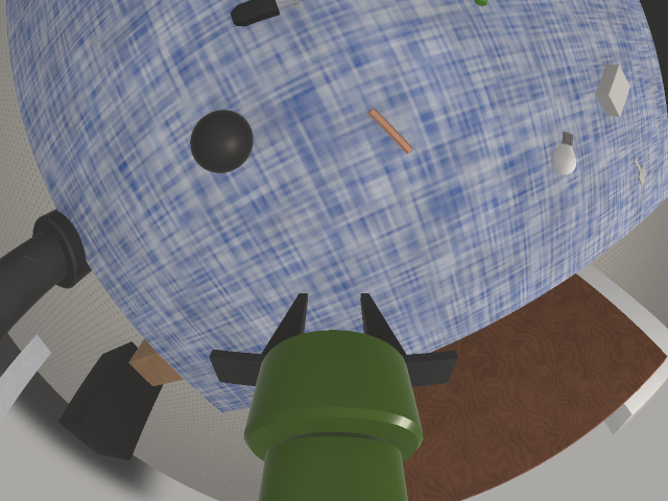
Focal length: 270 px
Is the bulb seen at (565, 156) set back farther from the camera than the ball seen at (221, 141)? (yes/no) Yes.
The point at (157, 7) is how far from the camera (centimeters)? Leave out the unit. 12.3
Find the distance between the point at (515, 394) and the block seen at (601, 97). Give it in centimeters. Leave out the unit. 56.6
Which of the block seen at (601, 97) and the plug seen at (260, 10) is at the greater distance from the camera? block
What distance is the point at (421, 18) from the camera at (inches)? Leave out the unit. 5.6
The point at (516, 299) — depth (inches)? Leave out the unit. 10.0
